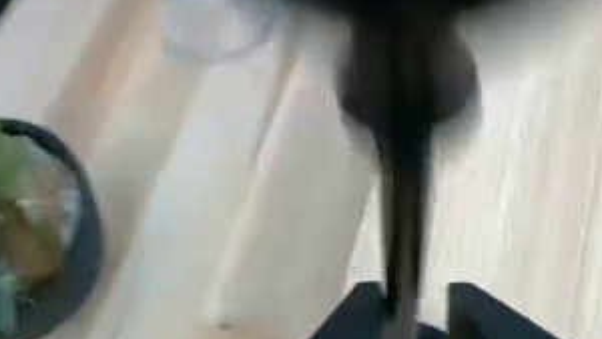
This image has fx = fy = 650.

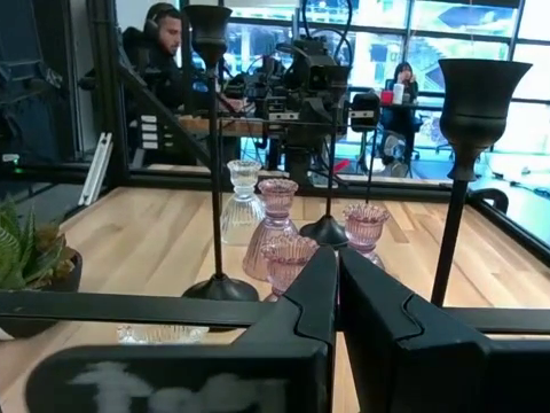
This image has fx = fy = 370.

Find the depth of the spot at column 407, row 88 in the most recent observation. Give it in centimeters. Roughly 367.8 centimetres from the viewpoint.
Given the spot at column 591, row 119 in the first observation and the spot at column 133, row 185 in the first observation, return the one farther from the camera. The spot at column 133, row 185 in the first observation is farther.
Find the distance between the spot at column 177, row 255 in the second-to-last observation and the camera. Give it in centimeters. Estimated at 31.6 centimetres.
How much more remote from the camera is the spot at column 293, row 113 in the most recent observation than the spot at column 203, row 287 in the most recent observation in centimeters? The spot at column 293, row 113 in the most recent observation is 25.2 centimetres farther back.
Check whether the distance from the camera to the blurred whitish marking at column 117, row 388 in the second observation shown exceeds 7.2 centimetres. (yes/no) No.
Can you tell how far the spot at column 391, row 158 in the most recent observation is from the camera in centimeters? It's 367.1 centimetres away.
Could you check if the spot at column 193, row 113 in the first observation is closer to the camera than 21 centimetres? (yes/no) No.
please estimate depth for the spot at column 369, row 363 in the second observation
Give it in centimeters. The camera is 7.7 centimetres from the spot at column 369, row 363 in the second observation.
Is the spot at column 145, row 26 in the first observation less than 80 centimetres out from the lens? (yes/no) Yes.
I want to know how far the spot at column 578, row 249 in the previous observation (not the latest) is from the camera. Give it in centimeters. Depth: 24.6 centimetres.
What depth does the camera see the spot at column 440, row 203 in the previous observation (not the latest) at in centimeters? I'd say 26.5 centimetres.
